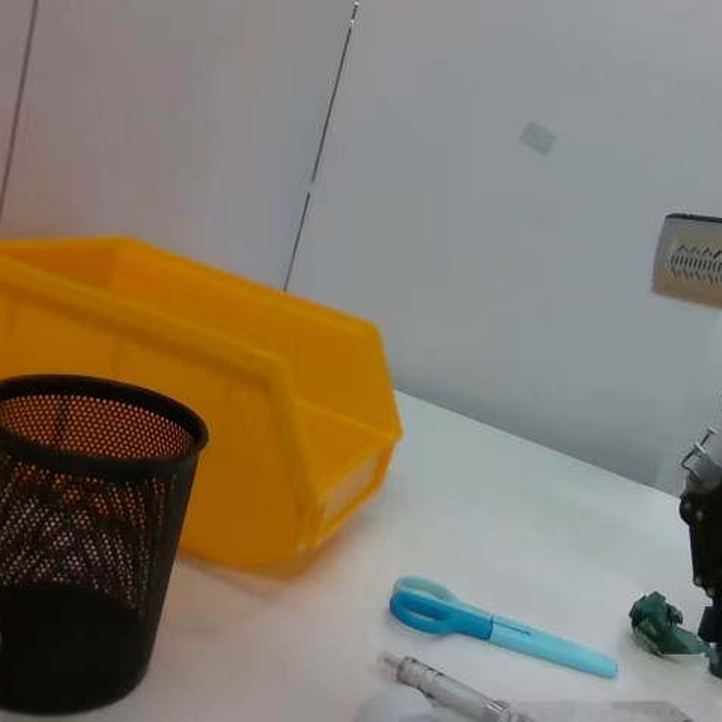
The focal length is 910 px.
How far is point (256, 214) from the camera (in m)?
0.803
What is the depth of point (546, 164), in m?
0.829
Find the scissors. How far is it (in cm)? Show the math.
Position in the image: (424, 605)
Endpoints: (393, 592), (571, 668)
Span in pixels = √((571 − 393)² + (668 − 592)²) = 194 px
Physical span ≈ 9.9 cm
Distance from the camera = focal length × physical span / span in pixels = 910 × 9.9 / 194 = 46.4 cm
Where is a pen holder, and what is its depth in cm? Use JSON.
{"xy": [83, 462], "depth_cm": 31.1}
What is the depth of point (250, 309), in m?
0.566
